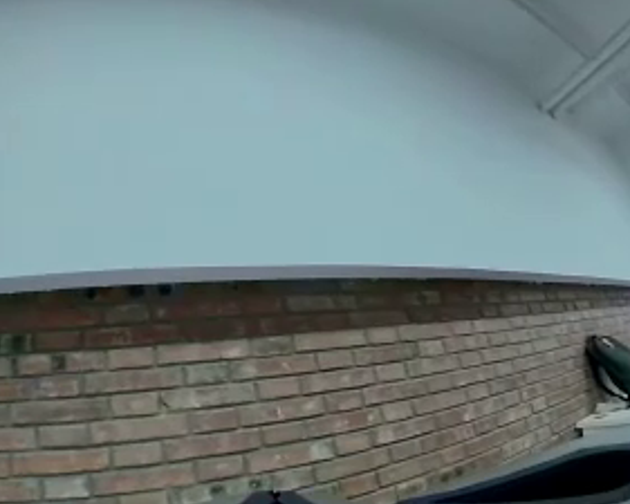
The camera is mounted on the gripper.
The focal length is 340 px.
Prompt: Estimate depth: the spot at pixel (x=153, y=41). (Unit: cm) Number only.
Response: 107.2

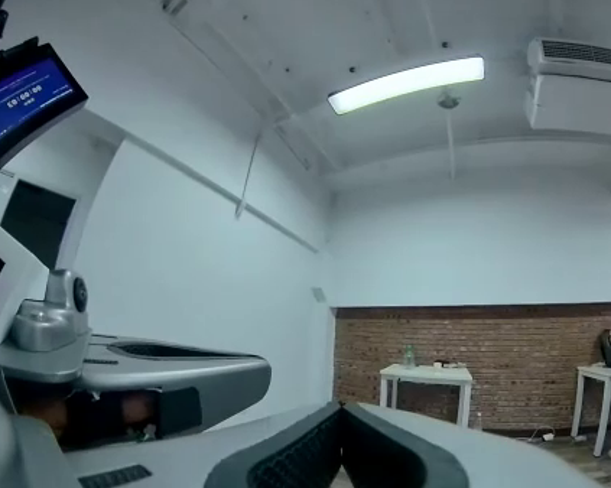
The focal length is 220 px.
Prompt: Estimate depth: the spot at pixel (x=302, y=251). (Unit: cm) Number only.
Response: 266.9

